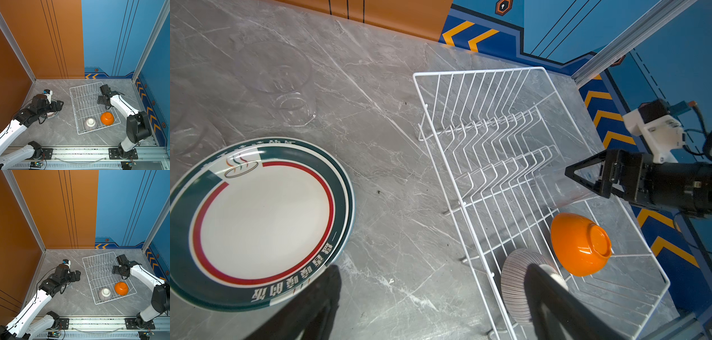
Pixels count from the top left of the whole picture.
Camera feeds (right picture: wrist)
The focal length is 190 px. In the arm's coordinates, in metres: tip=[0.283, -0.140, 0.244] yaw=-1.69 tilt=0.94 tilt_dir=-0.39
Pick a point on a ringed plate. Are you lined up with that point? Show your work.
Ringed plate: pixel (263, 224)
Where the gripper would land, going straight down: (379, 265)
Gap right in the image ≈ -0.152 m
Gap up in the image ≈ 0.047 m
Image right, in the arm's axes = (cos(yaw), sin(yaw)) = (cos(-1.69), sin(-1.69)) = (-0.119, -0.993)
Image up, in the arm's axes = (-sin(yaw), cos(yaw)) = (0.993, -0.119)
Move = gap right * image right + gap up * image up = -0.152 * (-0.119, -0.993) + 0.047 * (0.993, -0.119) = (0.065, 0.145) m
Goal = tip + move = (0.283, -0.140) + (0.065, 0.145) = (0.348, 0.005) m
Length of the move = sqrt(0.065^2 + 0.145^2) = 0.159 m
Lined up (within 0.02 m)? 0.159 >= 0.02, so no
